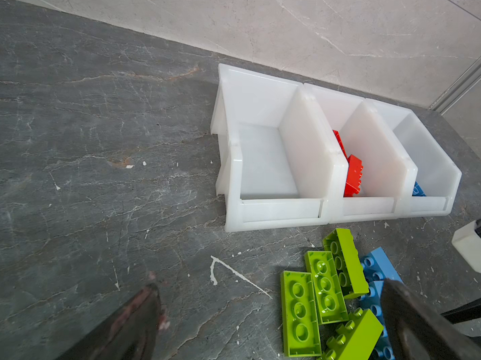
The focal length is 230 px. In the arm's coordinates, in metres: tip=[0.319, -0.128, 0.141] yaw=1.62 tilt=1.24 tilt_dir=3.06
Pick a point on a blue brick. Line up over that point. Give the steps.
Blue brick: at (379, 270)
Spot straight below the gripper: (218, 349)
Error right in the picture: about 0.159 m
Error up in the picture: about 0.066 m
Picture right, in the arm's axes = (cos(yaw), sin(yaw)) = (cos(1.62), sin(1.62)) = (-0.049, 0.999)
Picture up, in the arm's axes = (-sin(yaw), cos(yaw)) = (-0.999, -0.049)
Move = error right * picture right + error up * picture up = 0.159 * (-0.049, 0.999) + 0.066 * (-0.999, -0.049) = (-0.074, 0.156) m
Goal = tip + move = (0.319, -0.128) + (-0.074, 0.156) = (0.245, 0.028) m
Length of the move = sqrt((-0.074)^2 + 0.156^2) = 0.173 m
Lined up before moving (within 0.02 m)? 0.173 >= 0.02, so no
